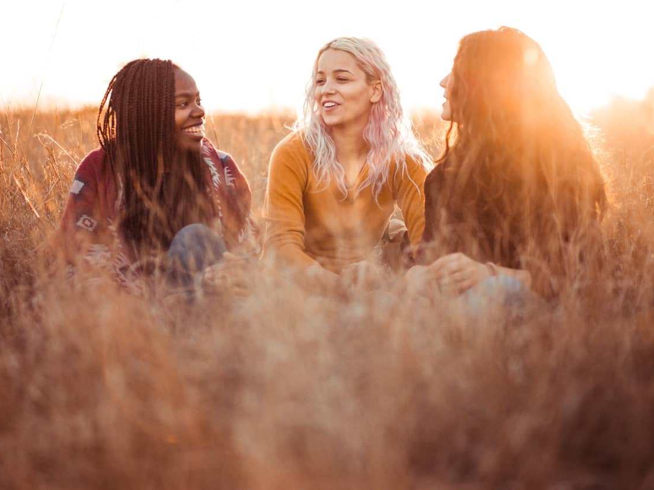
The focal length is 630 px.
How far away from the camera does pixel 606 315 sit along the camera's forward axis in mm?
1691

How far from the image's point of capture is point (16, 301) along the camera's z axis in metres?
2.16

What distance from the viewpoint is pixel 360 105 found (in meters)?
2.69

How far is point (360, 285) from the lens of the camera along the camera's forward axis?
1.95 m

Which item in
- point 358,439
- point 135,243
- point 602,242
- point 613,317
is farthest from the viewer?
point 135,243

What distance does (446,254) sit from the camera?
6.89 ft

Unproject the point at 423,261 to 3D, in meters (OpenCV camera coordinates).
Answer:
(0.33, 0.06, 2.15)

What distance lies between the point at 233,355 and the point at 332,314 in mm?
309

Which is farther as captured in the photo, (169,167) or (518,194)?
(169,167)

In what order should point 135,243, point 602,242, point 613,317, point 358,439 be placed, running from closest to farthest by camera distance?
point 358,439 → point 613,317 → point 602,242 → point 135,243

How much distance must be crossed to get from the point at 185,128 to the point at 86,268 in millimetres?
716

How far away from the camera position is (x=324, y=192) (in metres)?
2.67

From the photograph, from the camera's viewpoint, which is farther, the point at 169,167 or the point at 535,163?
the point at 169,167

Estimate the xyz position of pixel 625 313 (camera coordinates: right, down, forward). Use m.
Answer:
(0.86, 0.20, 1.82)

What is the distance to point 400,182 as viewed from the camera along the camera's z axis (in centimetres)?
271

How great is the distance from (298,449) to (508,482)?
0.38 metres

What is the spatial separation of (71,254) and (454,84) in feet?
5.00

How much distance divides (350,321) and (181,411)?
1.64 ft

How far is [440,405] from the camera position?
1.24 meters

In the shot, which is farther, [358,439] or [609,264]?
[609,264]

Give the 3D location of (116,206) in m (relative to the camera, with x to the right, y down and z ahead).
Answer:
(-0.81, -0.15, 2.45)

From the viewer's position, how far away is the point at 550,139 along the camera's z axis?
2.12 metres

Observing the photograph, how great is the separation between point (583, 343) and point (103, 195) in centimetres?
185
